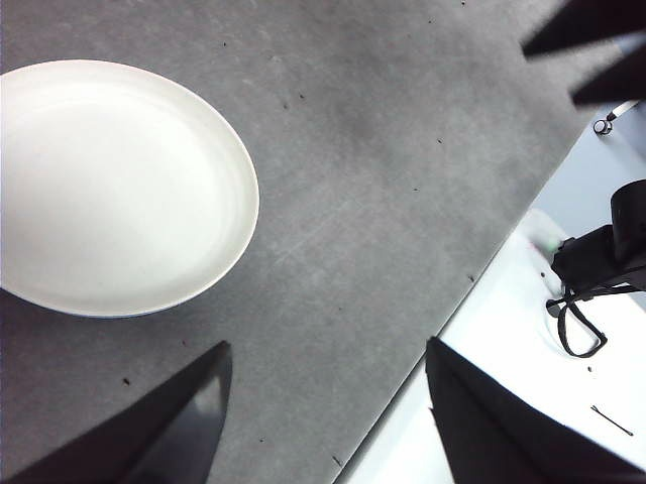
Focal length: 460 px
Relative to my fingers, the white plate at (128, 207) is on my left.
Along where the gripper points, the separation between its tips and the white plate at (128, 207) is 189 millimeters.
